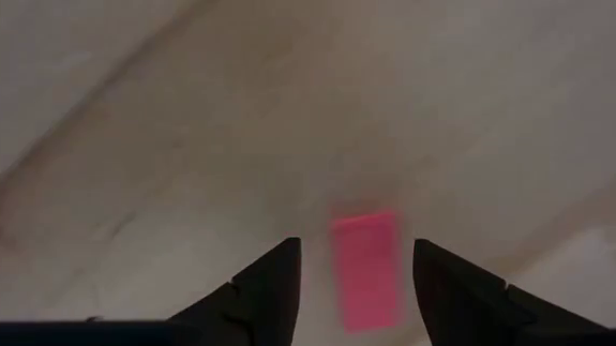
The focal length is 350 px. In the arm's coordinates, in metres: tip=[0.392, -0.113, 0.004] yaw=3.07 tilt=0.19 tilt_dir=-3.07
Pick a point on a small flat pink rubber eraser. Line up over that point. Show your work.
Small flat pink rubber eraser: pixel (366, 271)
Going straight down, the gripper lands at: (351, 238)
Offset right in the picture: about 0.006 m
Offset up in the picture: about -0.015 m
Picture right, in the arm's axes = (cos(yaw), sin(yaw)) = (cos(3.07), sin(3.07)) = (-0.997, 0.072)
Picture up, in the arm's axes = (-sin(yaw), cos(yaw)) = (-0.072, -0.997)
Move = offset right * picture right + offset up * picture up = 0.006 * (-0.997, 0.072) + (-0.015) * (-0.072, -0.997) = (-0.005, 0.015) m
Goal = tip + move = (0.392, -0.113) + (-0.005, 0.015) = (0.387, -0.098) m
Distance to move = sqrt((-0.005)^2 + 0.015^2) = 0.016 m
Lined up before moving (within 0.02 m)? 0.016 < 0.02, so yes
